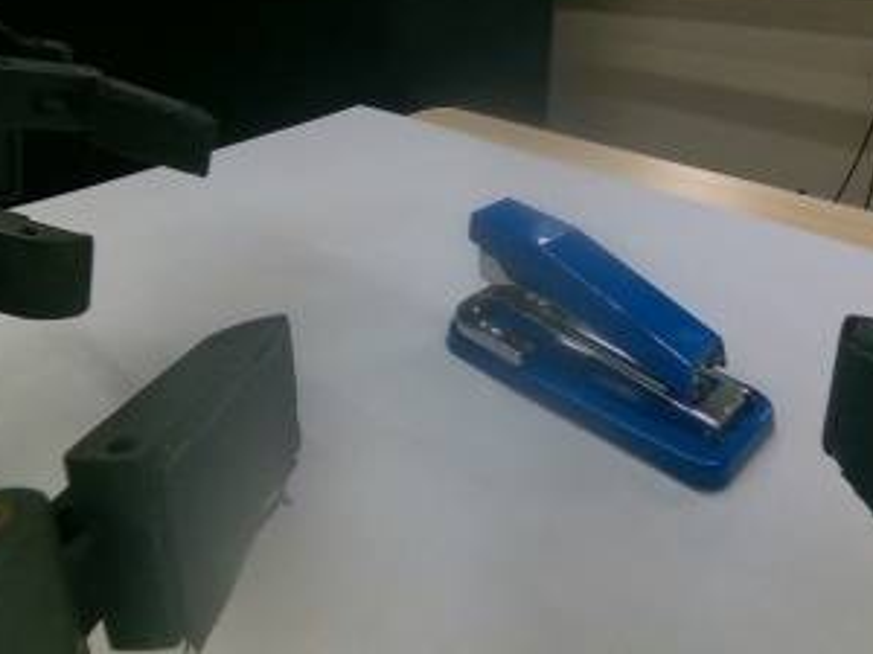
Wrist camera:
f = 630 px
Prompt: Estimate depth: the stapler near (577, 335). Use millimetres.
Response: Close to 243 millimetres.

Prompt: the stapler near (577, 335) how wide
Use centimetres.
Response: Looks like 5.7 centimetres.

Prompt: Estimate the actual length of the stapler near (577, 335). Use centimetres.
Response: I'd say 12.6 centimetres.

